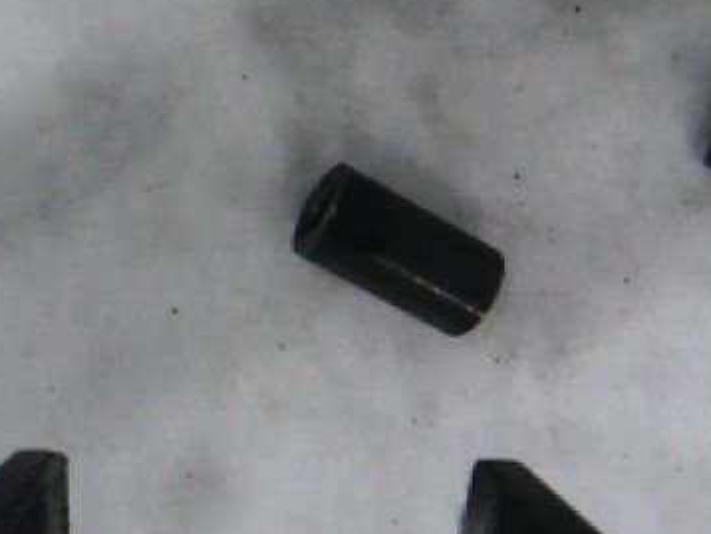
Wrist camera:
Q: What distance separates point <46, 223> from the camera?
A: About 162 millimeters from the camera.
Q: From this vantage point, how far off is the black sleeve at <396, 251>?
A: 161 millimeters or so.
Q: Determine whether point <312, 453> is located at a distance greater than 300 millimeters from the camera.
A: No.
